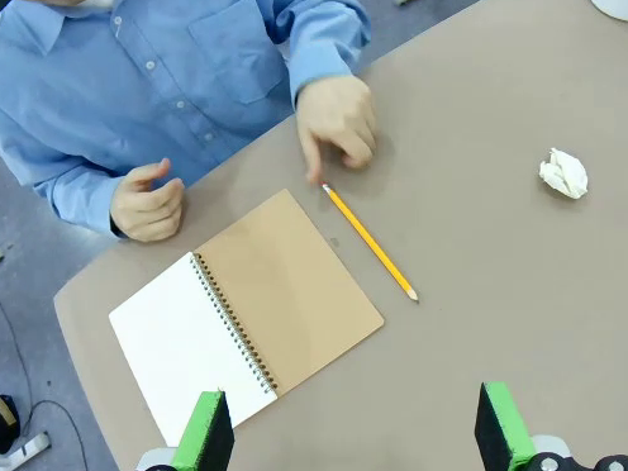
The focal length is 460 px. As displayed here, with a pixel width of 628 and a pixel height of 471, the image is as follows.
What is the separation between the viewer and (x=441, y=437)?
0.416 meters

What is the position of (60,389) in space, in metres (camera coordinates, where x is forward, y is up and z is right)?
(1.527, -0.587, -0.995)

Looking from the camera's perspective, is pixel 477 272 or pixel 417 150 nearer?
pixel 477 272

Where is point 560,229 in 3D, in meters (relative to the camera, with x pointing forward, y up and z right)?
(0.463, 0.009, 0.275)

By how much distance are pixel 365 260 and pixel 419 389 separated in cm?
15.3

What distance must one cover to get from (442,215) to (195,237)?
0.303m

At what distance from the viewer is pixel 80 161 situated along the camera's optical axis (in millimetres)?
601

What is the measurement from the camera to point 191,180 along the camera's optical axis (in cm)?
65.7

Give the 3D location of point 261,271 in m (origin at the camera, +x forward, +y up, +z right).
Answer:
(0.529, -0.042, -0.061)

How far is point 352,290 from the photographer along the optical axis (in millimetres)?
494

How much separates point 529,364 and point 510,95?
339mm

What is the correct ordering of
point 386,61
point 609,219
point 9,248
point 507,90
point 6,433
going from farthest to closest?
point 9,248 → point 6,433 → point 386,61 → point 507,90 → point 609,219

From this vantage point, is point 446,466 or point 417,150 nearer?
point 446,466

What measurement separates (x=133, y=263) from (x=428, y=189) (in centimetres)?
38.9

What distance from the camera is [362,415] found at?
443 millimetres

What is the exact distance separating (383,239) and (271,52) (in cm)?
30.3

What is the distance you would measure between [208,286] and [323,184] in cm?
18.4

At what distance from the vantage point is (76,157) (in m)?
0.589

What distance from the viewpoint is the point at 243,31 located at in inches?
21.40

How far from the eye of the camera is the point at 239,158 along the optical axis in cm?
59.6

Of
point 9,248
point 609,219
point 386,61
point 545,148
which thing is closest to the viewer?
point 609,219

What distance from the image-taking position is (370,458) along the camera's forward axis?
1.393 ft

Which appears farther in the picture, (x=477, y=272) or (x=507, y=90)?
(x=507, y=90)
